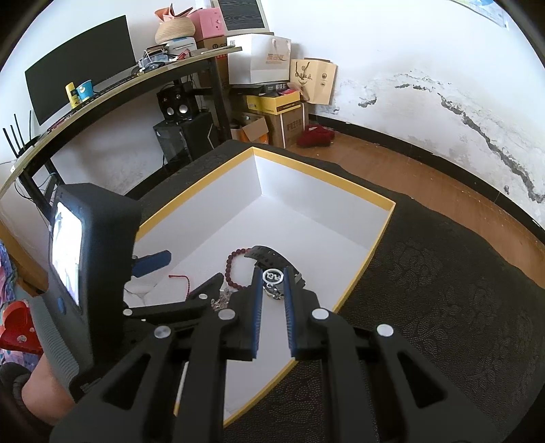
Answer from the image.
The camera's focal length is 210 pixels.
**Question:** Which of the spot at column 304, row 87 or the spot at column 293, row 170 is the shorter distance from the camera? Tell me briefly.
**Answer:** Should be the spot at column 293, row 170.

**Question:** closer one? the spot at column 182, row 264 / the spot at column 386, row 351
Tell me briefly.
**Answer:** The spot at column 386, row 351.

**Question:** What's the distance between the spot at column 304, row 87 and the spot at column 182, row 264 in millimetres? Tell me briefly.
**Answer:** Looks like 1430 millimetres.

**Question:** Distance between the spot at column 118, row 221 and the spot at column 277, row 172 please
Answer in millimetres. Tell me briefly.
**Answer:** Looks like 275 millimetres.

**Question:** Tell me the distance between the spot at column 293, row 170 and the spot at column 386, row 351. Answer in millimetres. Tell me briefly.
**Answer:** Best guess: 269 millimetres.

